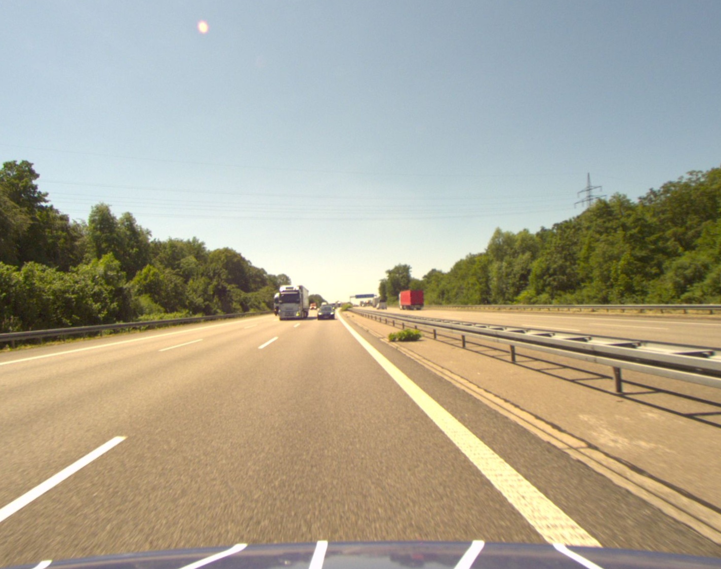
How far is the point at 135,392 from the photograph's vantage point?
8860 mm

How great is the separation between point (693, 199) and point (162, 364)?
217 feet

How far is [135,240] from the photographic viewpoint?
73.8 meters

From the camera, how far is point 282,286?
5346 centimetres

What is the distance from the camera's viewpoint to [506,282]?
65332mm

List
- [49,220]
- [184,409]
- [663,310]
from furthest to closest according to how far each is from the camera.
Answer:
[49,220], [663,310], [184,409]

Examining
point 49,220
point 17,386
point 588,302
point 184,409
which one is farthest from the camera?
point 49,220

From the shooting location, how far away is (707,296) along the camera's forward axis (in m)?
33.2

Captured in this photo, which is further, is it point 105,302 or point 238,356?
point 105,302

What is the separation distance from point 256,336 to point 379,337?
22.6 feet

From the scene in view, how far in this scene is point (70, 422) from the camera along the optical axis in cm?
654

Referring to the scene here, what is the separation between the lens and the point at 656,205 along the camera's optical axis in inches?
2409

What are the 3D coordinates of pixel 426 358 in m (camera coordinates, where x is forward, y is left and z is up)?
(13.45, -1.81, -2.18)

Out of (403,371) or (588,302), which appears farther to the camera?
(588,302)

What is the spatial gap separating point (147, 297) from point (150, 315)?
20.4 ft

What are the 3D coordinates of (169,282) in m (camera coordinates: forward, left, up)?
(49.77, 21.50, 0.14)

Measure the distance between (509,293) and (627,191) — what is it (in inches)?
701

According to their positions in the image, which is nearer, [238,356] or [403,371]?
[403,371]

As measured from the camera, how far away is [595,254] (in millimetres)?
46072

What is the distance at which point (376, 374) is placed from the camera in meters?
10.6

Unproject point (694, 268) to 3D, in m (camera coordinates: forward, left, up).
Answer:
(34.53, -23.05, 0.93)

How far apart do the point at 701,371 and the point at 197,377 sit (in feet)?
31.4

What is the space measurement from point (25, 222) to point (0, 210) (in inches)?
112
